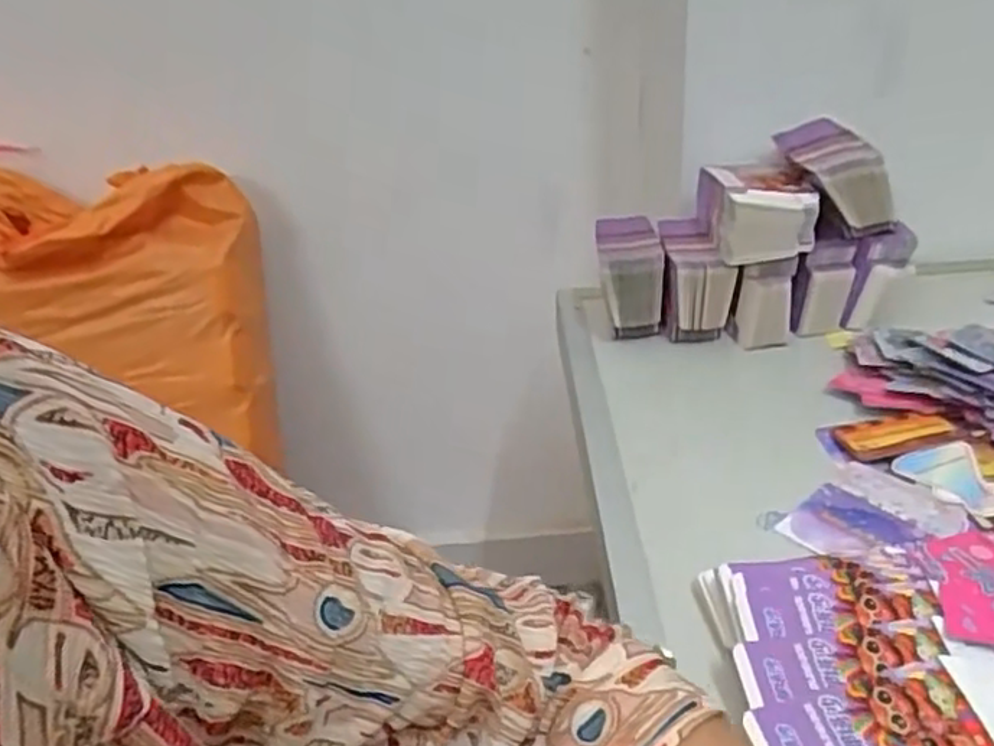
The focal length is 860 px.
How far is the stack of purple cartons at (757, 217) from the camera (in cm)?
80.8
